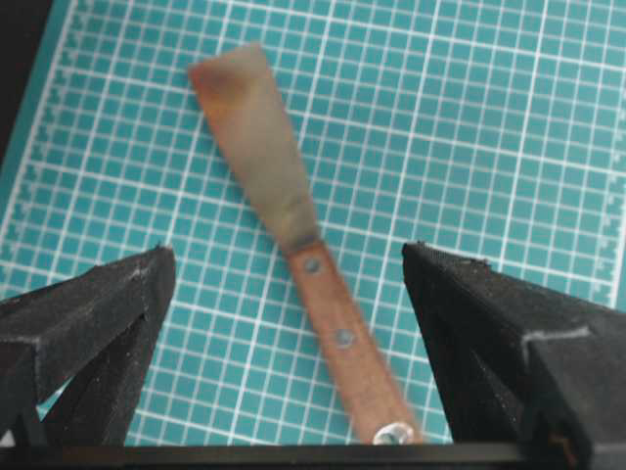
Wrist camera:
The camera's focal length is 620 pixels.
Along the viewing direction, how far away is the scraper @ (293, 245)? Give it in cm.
27.5cm
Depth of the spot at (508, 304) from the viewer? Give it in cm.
9.8cm
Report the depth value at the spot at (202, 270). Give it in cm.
28.7cm
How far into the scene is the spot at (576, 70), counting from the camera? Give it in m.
0.294m
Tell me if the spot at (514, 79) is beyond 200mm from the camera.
yes
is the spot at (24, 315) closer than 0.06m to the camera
no
